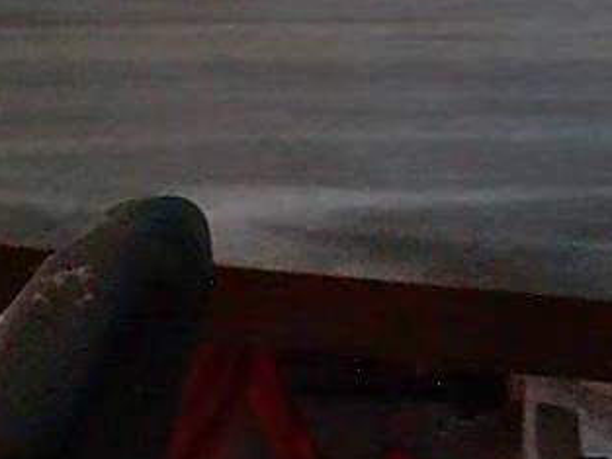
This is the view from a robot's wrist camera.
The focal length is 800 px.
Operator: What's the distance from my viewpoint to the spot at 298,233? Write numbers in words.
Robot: One hundred sixty millimetres.
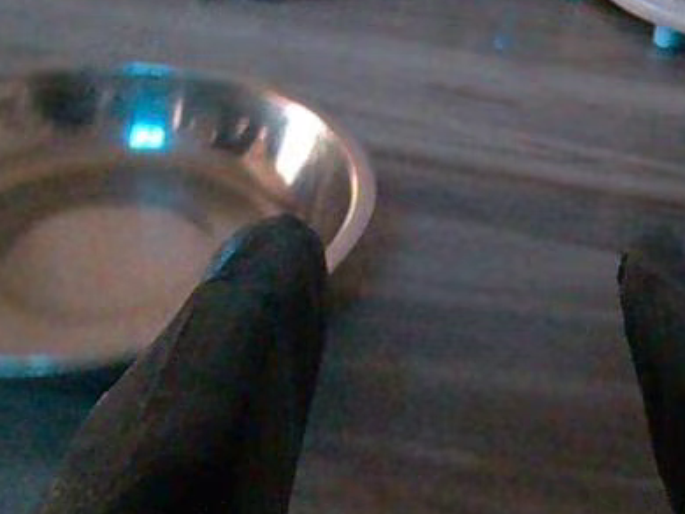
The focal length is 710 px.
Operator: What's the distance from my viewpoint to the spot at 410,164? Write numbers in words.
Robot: Two hundred fifty-three millimetres.
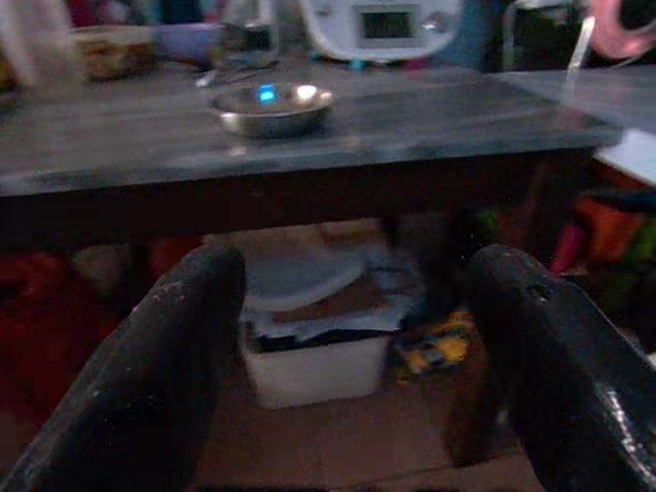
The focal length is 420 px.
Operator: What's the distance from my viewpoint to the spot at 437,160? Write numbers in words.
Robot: Four hundred millimetres.
